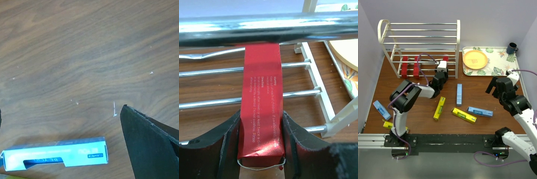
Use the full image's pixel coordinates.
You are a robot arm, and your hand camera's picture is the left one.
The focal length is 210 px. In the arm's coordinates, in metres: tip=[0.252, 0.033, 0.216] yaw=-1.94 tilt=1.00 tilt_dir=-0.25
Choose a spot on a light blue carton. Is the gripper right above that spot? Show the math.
Light blue carton: pixel (53, 152)
Spot straight below the gripper: (83, 109)
Gap right in the picture ≈ -0.043 m
Gap up in the picture ≈ -0.065 m
Picture right, in the arm's axes = (cos(yaw), sin(yaw)) = (cos(-1.94), sin(-1.94)) = (-0.361, -0.933)
Picture up, in the arm's axes = (-sin(yaw), cos(yaw)) = (0.933, -0.361)
Move = gap right × picture right + gap up × picture up = -0.043 × (-0.361, -0.933) + (-0.065) × (0.933, -0.361) = (-0.045, 0.064) m
Goal = tip + move = (0.252, 0.033) + (-0.045, 0.064) = (0.207, 0.097) m
Length of the move = √((-0.045)² + 0.064²) = 0.078 m
Lined up (within 0.02 m)? 0.078 ≥ 0.02, so no
